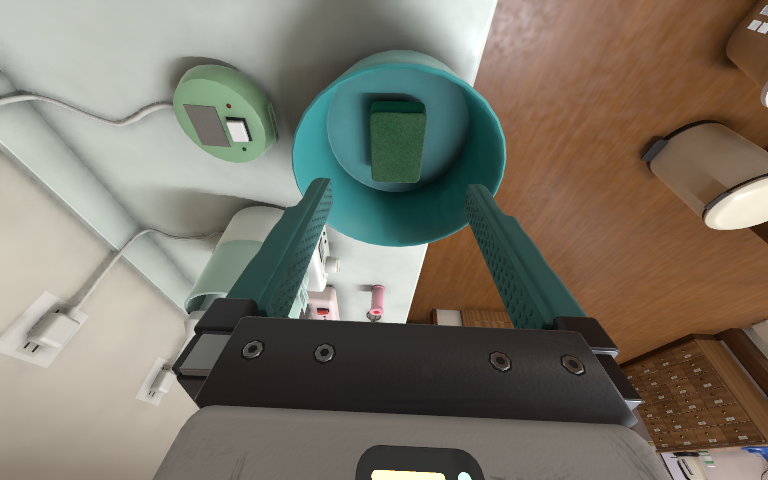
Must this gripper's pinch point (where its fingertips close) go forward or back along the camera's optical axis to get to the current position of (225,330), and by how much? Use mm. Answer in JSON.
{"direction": "back", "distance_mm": 96}

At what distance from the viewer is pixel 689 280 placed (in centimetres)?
186.1

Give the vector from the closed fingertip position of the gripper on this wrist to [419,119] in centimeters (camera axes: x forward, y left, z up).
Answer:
(13.6, -3.1, 10.6)

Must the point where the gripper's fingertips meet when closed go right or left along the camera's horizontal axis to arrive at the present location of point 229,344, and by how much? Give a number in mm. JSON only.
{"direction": "left", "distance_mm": 42}

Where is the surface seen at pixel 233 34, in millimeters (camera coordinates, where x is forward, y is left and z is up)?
(279, 156, 213)

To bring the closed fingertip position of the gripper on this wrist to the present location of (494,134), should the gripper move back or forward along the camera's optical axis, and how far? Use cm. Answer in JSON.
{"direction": "forward", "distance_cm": 9.5}

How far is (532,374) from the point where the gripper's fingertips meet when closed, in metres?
0.126

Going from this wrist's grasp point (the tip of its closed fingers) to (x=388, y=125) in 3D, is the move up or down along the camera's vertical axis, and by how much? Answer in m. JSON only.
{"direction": "up", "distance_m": 0.102}

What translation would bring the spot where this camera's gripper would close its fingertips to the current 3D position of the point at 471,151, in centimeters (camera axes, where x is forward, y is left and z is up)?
(17.4, -10.1, 8.3)

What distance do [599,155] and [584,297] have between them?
135.1cm

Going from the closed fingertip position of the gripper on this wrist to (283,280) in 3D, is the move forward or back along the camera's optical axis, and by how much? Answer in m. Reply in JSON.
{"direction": "back", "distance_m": 0.074}

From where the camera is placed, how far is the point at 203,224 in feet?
1.642

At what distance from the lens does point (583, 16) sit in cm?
83.8

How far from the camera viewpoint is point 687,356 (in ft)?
8.050

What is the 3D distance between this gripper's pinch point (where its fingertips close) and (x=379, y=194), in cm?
25.1

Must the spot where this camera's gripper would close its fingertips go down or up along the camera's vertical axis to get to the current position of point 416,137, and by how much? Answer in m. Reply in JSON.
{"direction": "up", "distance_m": 0.092}

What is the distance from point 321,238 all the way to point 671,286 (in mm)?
2632

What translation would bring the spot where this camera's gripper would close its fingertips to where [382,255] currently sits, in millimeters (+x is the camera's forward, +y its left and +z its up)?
(384, 12, -60)

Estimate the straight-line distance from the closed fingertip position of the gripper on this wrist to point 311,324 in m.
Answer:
0.116

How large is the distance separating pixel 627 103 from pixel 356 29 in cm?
124.8
